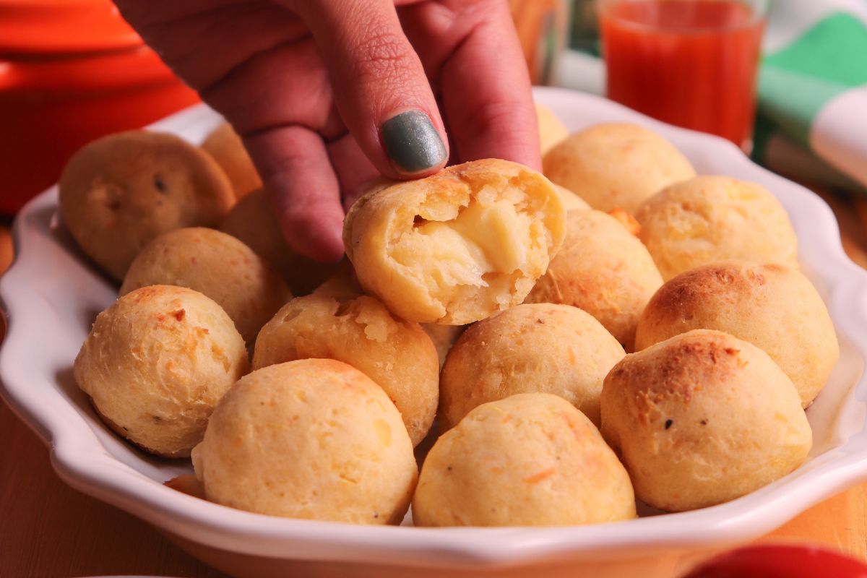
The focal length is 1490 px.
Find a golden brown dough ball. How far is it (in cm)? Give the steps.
Pixel: (308, 446)
Edge pixels: (204, 433), (415, 460)
Span in pixels = √((415 − 204)² + (460 − 433)²) = 213 px
Real span ≈ 4.4 cm
Depth = focal length × real span ÷ span in pixels = 1490 × 4.4 ÷ 213 = 30.8 cm
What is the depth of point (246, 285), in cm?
38.0
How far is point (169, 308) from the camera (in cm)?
34.5
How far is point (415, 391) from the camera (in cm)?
34.3
